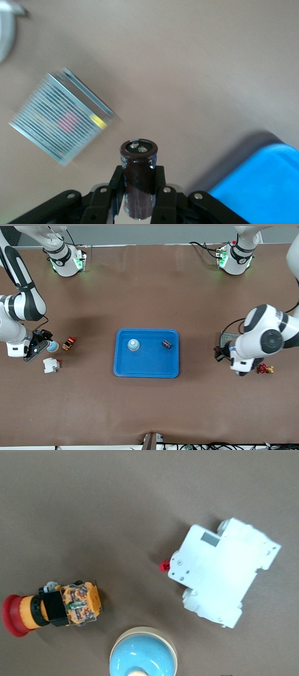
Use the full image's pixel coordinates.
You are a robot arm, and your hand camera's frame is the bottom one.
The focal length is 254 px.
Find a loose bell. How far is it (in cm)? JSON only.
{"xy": [143, 663], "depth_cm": 21.0}
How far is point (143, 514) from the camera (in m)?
0.22
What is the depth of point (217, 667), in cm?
24.4
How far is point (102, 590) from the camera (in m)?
0.24
